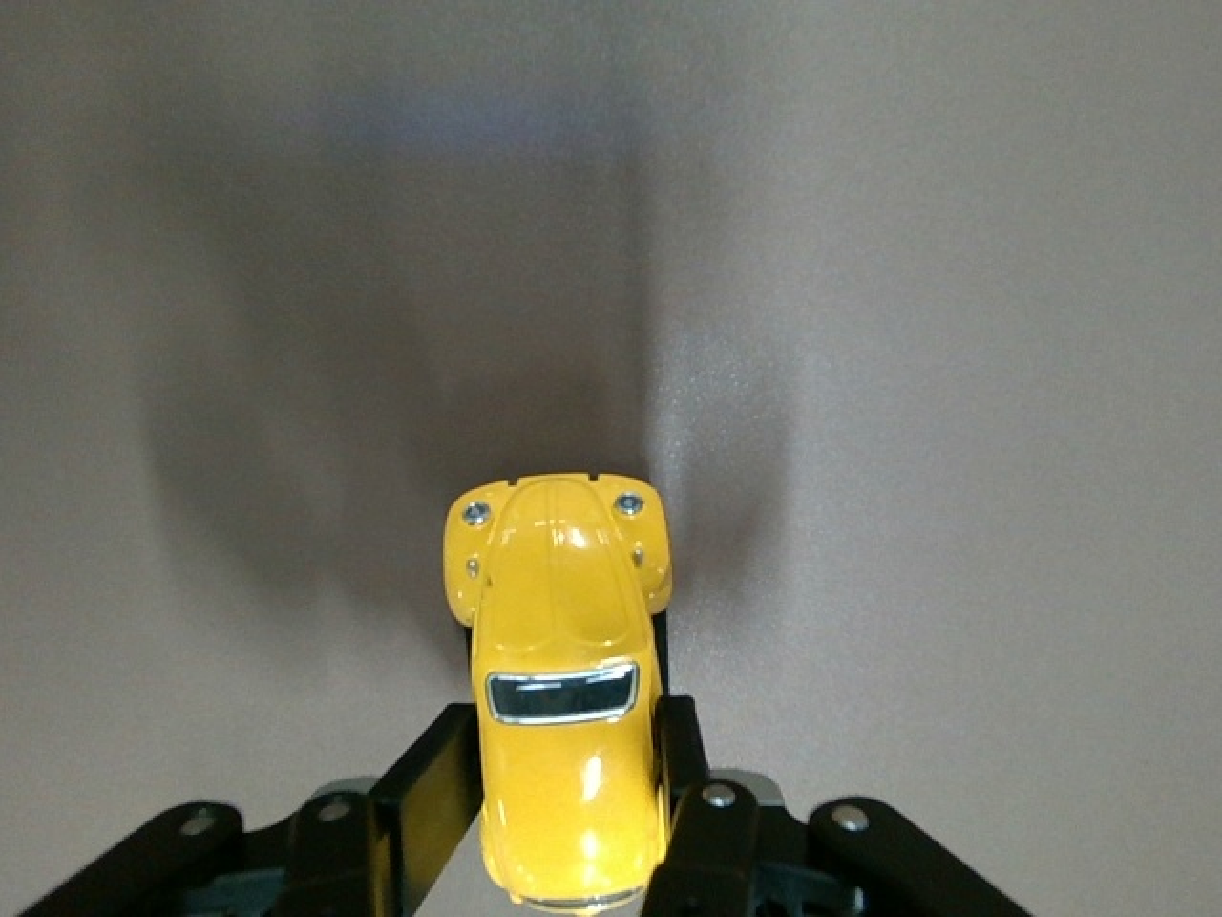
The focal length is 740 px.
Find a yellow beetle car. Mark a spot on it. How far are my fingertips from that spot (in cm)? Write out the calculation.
Where the fingertips would meet: at (567, 730), depth ≈ 16.4 cm
Yellow beetle car: at (558, 558), depth ≈ 14.0 cm
Ahead = object depth - fingertip depth = 14.0 - 16.4 = -2.4 cm
Right of the fingertips ≈ 0.0 cm
Down from the fingertips ≈ -4.1 cm
Straight-line distance = √(ahead² + right² + down²) = √((-2.4)² + 0.0² + (-4.1)²) = 4.8 cm
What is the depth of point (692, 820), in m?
0.108
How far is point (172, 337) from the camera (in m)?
0.154
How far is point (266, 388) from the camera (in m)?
0.157
